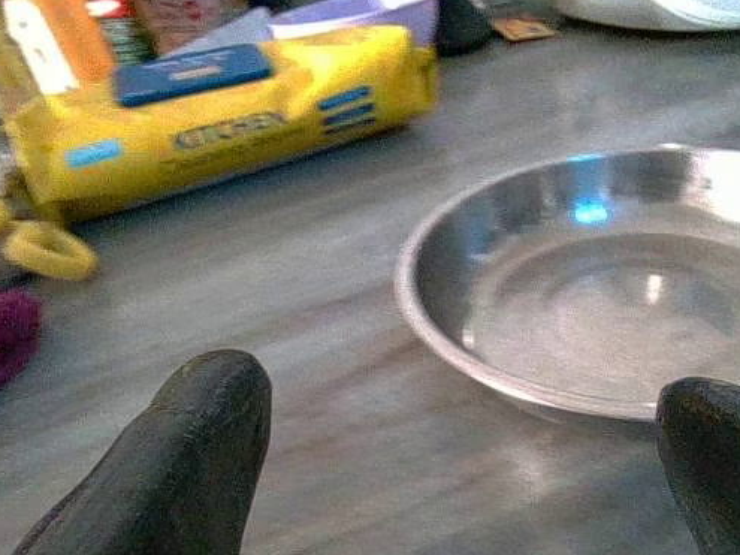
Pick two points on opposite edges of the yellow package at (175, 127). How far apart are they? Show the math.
Real span ≈ 23.7 cm
Edge pixels: (22, 170), (434, 56)
Span in the image = √((434 - 22)² + (170 - 56)²) = 427 px
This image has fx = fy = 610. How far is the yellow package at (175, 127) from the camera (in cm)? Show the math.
Distance from the camera = focal length · real span / span in the image = 610 · 23.7 / 427 = 33.9 cm
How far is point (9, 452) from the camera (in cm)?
21.1
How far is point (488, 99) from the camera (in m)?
0.429
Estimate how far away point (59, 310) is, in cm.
28.8
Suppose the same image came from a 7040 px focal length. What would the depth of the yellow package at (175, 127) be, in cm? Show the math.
Distance from the camera = focal length · real span / span in the image = 7040 · 23.7 / 427 = 390.7 cm
